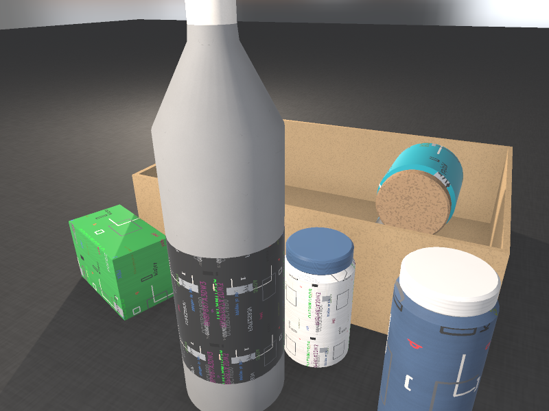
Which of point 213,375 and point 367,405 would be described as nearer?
point 213,375

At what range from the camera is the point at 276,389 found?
0.366 metres

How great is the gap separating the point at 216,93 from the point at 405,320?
0.612 feet

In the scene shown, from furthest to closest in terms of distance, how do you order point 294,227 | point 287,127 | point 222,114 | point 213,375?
point 287,127, point 294,227, point 213,375, point 222,114

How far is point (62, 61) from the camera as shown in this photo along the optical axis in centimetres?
225.3

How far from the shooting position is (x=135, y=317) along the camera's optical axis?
0.467 meters

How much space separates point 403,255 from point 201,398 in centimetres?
21.2

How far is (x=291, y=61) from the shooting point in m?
2.197

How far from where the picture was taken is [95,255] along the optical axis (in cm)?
46.6

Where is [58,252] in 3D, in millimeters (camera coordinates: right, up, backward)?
(-290, -63, -587)

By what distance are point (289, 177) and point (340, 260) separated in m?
0.427

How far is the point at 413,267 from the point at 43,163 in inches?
33.17

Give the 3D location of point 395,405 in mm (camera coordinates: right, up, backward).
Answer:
(87, -144, -315)

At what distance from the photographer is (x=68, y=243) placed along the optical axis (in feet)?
1.993

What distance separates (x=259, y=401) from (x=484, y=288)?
198 millimetres

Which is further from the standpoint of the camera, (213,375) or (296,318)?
(296,318)

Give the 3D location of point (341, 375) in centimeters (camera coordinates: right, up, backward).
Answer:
(6.0, -15.4, -39.4)

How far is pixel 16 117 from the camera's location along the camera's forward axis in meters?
1.237

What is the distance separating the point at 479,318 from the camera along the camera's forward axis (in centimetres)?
26.7

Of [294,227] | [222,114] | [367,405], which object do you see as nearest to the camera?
[222,114]

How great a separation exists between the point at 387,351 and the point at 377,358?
4.07 inches

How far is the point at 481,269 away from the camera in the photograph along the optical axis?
0.285 meters
